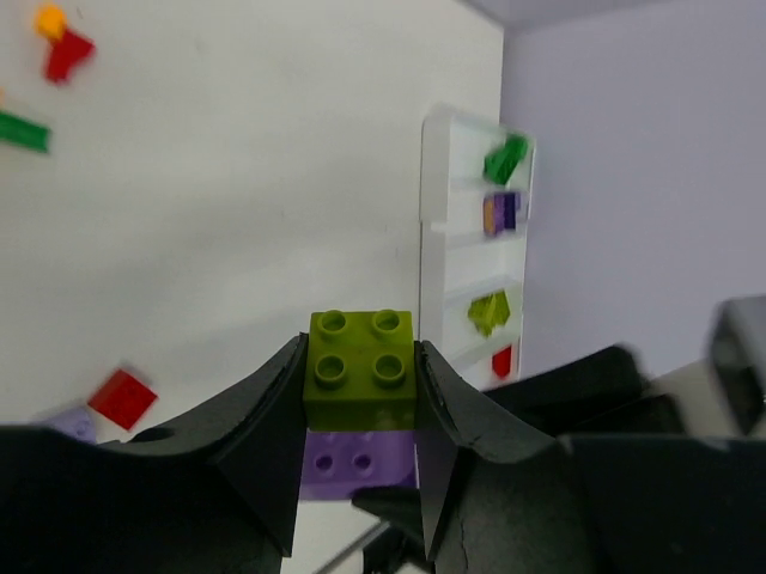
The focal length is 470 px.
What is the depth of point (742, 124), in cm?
59.4
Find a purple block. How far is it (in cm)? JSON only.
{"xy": [344, 463], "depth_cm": 20.3}
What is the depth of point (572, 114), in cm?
72.3
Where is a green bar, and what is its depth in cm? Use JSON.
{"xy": [19, 132], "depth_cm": 26.3}
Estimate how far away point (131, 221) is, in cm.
33.6
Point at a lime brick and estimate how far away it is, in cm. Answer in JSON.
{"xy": [360, 385], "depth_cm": 12.6}
